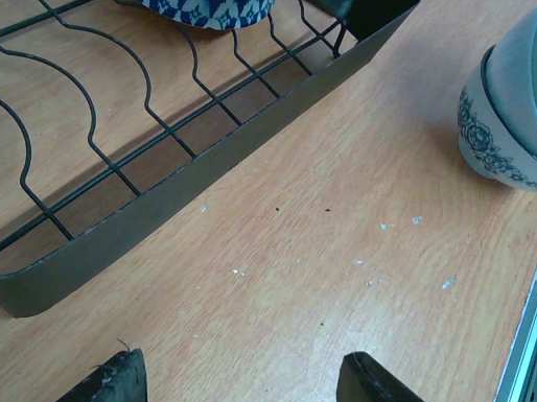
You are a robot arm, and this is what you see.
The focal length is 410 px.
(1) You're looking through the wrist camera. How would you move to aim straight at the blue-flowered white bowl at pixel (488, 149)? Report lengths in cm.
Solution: 16.3 cm right and 0.2 cm up.
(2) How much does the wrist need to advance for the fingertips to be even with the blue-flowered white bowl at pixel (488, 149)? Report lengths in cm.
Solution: Around 19.9 cm forward.
